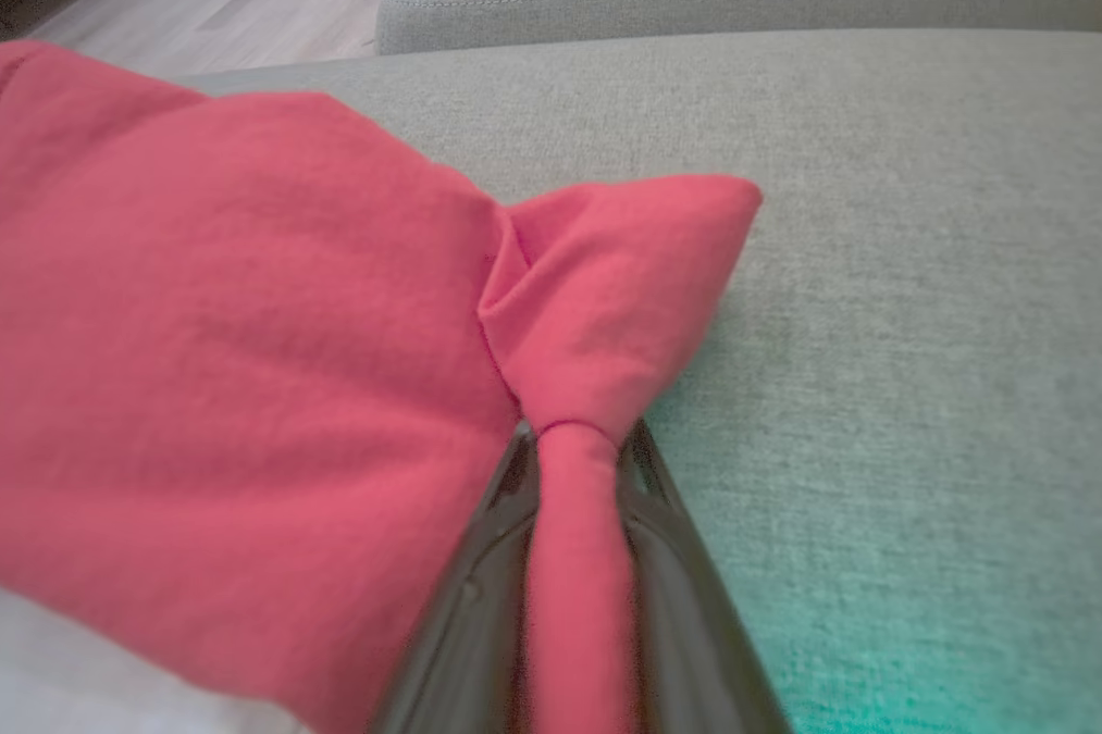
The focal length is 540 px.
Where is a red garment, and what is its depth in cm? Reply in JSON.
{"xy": [202, 286], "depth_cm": 9.2}
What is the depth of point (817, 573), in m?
0.086
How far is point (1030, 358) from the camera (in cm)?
10.3
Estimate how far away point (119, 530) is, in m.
0.083
